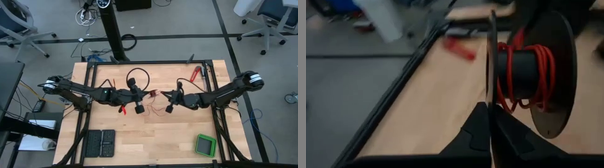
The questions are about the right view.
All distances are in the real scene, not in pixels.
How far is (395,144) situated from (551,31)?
1.298 feet

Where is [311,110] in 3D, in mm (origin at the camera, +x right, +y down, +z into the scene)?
(-1388, 252, 2079)

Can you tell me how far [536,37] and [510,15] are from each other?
51.3 cm

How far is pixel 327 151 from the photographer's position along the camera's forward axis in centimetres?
162.6

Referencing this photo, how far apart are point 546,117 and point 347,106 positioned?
2.111 meters

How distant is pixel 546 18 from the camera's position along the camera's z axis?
121 mm

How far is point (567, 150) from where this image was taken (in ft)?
1.001

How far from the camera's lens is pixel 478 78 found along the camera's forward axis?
1.591 feet

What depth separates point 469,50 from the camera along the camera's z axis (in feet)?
1.883

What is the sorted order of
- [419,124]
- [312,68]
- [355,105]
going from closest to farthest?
[419,124] < [355,105] < [312,68]

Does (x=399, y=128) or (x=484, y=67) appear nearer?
(x=399, y=128)

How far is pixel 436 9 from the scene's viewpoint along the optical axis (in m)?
2.385

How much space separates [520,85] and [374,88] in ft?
6.738

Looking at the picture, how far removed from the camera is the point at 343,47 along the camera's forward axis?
2.905 metres

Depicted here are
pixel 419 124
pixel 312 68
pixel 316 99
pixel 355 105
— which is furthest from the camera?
pixel 312 68

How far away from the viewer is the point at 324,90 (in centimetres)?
226.5

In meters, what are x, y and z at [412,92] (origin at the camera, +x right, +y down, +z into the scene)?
(-0.108, 0.022, 0.526)

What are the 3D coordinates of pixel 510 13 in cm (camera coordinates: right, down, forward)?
(17.5, -22.2, 61.6)

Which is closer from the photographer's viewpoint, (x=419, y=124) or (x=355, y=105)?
(x=419, y=124)

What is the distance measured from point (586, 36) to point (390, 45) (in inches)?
92.59

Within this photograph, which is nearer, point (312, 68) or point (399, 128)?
point (399, 128)

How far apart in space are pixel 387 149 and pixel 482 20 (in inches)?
17.84

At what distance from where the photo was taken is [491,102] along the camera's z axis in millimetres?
96
